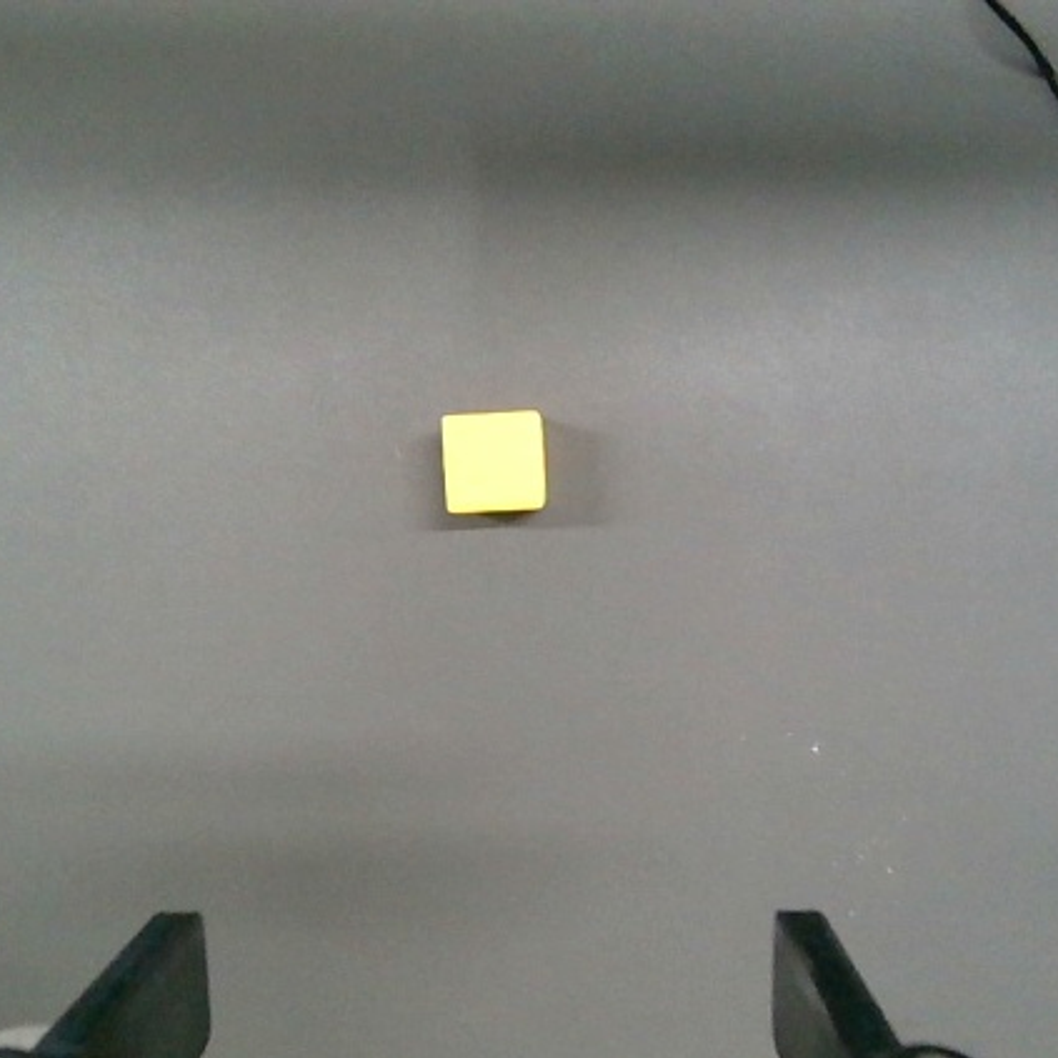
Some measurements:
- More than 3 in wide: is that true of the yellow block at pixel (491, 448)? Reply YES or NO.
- NO
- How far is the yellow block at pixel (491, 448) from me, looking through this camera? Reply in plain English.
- Measured from the camera, the yellow block at pixel (491, 448) is 499 mm away.
